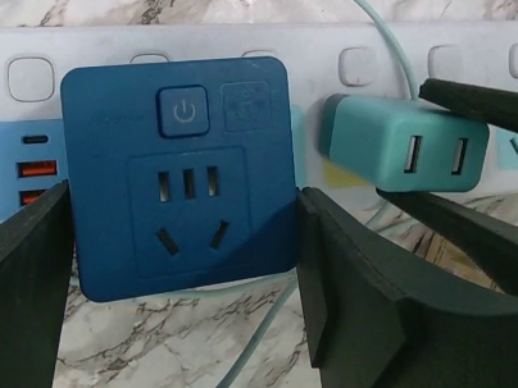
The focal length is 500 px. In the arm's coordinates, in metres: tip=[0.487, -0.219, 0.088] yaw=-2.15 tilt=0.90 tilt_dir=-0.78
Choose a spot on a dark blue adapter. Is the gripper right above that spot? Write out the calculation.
Dark blue adapter: at (185, 187)
Spot straight below the gripper: (190, 199)
Offset right in the picture ≈ -0.006 m
Offset up in the picture ≈ 0.005 m
Picture right, in the arm's axes = (cos(yaw), sin(yaw)) = (cos(-2.15), sin(-2.15)) = (-0.547, -0.837)
Picture up, in the arm's axes = (-sin(yaw), cos(yaw)) = (0.837, -0.547)
Move = offset right × picture right + offset up × picture up = -0.006 × (-0.547, -0.837) + 0.005 × (0.837, -0.547) = (0.007, 0.002) m
Goal = tip + move = (0.487, -0.219) + (0.007, 0.002) = (0.494, -0.217) m
Distance to move = √(0.007² + 0.002²) = 0.007 m
Lined up (within 0.02 m)? 0.007 < 0.02, so yes
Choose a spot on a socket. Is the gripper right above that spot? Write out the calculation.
Socket: at (401, 40)
Spot straight below the gripper: (190, 199)
Offset right in the picture ≈ 0.098 m
Offset up in the picture ≈ 0.060 m
Picture right, in the arm's axes = (cos(yaw), sin(yaw)) = (cos(-2.15), sin(-2.15)) = (-0.547, -0.837)
Picture up, in the arm's axes = (-sin(yaw), cos(yaw)) = (0.837, -0.547)
Move = offset right × picture right + offset up × picture up = 0.098 × (-0.547, -0.837) + 0.060 × (0.837, -0.547) = (-0.003, -0.115) m
Goal = tip + move = (0.487, -0.219) + (-0.003, -0.115) = (0.484, -0.334) m
Distance to move = √((-0.003)² + (-0.115)²) = 0.115 m
Lined up (within 0.02 m)? 0.115 ≥ 0.02, so no
